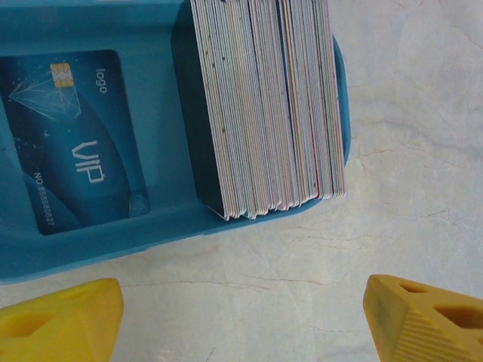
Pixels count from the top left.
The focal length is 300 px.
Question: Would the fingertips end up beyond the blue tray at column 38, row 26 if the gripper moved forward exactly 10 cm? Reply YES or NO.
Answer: YES

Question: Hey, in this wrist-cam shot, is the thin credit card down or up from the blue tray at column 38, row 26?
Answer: Down

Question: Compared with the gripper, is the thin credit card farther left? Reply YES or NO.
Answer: YES

